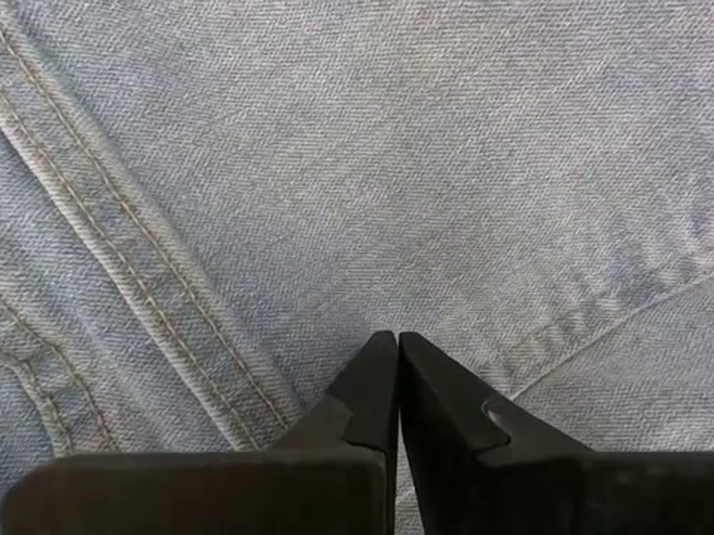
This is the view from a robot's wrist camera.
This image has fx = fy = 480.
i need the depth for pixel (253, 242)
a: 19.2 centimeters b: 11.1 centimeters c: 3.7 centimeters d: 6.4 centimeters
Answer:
b
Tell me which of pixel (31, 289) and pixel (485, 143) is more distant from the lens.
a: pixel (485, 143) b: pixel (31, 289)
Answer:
a
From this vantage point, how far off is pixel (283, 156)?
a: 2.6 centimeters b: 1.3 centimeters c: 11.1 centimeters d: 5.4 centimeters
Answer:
c
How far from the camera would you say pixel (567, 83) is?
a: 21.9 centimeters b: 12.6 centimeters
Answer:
b
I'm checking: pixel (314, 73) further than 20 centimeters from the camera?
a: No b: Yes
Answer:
a
